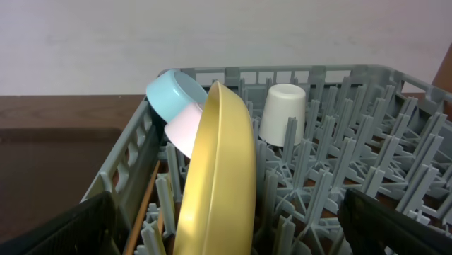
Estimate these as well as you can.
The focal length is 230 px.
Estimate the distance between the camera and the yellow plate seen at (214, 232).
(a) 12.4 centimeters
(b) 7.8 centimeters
(b)

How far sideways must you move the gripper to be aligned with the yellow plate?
left 0.3 centimeters

